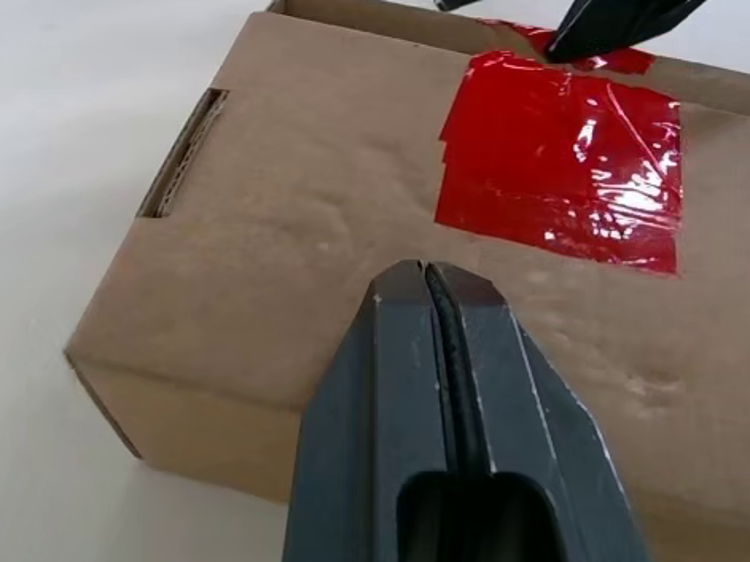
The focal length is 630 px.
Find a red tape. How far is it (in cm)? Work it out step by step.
Location: (561, 158)
Edge pixels: (443, 131), (680, 188)
Size in the image = sqrt((680 - 443)^2 + (188 - 131)^2) = 244 px
Physical size: about 4.8 cm
Depth = focal length * physical size / size in the image = 630 * 4.8 / 244 = 12.4 cm
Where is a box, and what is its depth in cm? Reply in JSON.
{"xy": [730, 376], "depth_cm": 9.7}
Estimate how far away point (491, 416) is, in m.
0.060
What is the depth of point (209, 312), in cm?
10.0
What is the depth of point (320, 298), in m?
0.103
